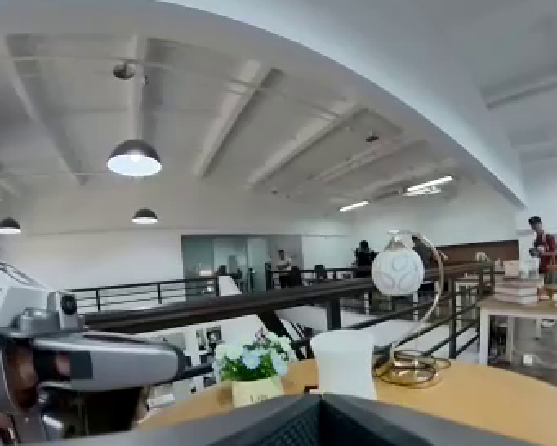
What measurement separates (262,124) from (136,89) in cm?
200.8

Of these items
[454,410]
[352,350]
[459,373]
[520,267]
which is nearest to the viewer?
[352,350]

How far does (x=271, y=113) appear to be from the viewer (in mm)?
3867

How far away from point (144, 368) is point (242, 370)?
14.88 inches

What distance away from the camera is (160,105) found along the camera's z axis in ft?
11.272

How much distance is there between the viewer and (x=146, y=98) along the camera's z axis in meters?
3.224

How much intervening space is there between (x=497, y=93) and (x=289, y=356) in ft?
13.930

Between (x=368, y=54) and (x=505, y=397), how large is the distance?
5.681 ft

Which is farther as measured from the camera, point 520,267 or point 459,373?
point 520,267

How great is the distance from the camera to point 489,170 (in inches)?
88.69

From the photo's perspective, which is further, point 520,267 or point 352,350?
point 520,267

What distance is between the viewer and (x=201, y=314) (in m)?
0.688

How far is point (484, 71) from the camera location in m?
2.330

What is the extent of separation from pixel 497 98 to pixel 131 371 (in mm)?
4377

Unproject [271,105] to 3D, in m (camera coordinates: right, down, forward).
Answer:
(-0.127, -1.750, 3.644)

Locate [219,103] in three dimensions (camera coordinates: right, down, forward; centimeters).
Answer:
(-88.4, -176.5, 361.4)

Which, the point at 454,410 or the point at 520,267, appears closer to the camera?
the point at 454,410

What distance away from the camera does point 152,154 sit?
6.836ft

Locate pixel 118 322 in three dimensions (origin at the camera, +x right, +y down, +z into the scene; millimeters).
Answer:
(-444, 247, 587)

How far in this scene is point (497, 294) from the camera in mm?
1171

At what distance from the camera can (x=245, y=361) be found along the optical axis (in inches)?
17.38

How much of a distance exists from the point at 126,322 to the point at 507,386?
0.984 m

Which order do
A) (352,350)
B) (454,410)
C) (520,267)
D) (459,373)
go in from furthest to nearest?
(520,267), (459,373), (454,410), (352,350)
